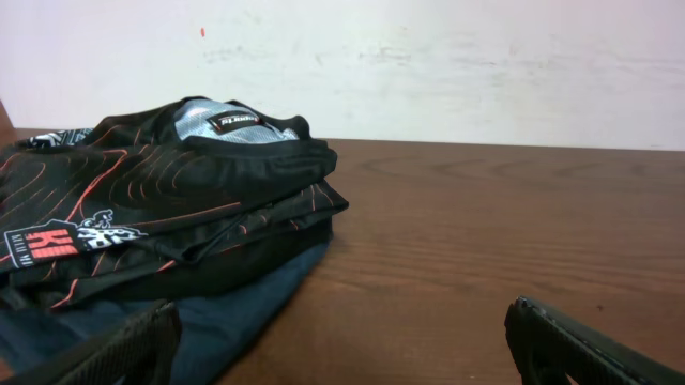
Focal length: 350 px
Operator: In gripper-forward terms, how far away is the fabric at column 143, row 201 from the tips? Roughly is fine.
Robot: 13 centimeters
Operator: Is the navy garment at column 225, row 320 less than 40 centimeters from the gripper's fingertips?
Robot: yes
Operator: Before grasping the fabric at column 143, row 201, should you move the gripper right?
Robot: no
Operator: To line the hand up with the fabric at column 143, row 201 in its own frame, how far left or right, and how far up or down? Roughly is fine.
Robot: left by 13 centimeters and down by 3 centimeters
